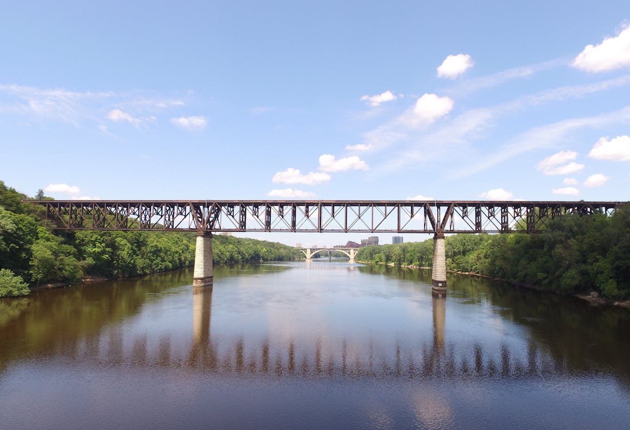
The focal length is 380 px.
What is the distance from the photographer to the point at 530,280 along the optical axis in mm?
73938

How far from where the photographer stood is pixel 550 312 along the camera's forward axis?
50562 millimetres

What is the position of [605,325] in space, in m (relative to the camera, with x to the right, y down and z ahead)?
(32.34, 12.27, 41.81)

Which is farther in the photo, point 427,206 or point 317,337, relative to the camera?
point 427,206

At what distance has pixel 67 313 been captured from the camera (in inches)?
1791

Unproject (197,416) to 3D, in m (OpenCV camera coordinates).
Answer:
(-6.06, 10.46, 19.48)

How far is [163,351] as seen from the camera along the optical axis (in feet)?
102

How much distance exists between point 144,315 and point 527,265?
7037 cm

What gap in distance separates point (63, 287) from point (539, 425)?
7669 cm

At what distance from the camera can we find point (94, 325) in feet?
132

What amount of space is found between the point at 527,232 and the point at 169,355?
7018 centimetres

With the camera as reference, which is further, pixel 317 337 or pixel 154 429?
pixel 317 337

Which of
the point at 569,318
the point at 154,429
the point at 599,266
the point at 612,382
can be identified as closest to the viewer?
the point at 154,429

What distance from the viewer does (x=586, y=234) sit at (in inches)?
2436

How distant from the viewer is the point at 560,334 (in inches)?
1494

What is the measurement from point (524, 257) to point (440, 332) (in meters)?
50.4

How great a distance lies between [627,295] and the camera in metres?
54.0

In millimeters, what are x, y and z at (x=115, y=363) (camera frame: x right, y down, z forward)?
(-14581, 10867, 27453)

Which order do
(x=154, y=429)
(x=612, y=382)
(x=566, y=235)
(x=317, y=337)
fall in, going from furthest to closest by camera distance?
(x=566, y=235) > (x=317, y=337) > (x=612, y=382) > (x=154, y=429)

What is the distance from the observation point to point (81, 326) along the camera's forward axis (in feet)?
128

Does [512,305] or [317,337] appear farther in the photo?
[512,305]

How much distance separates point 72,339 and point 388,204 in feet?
193

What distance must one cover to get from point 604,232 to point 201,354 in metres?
60.9
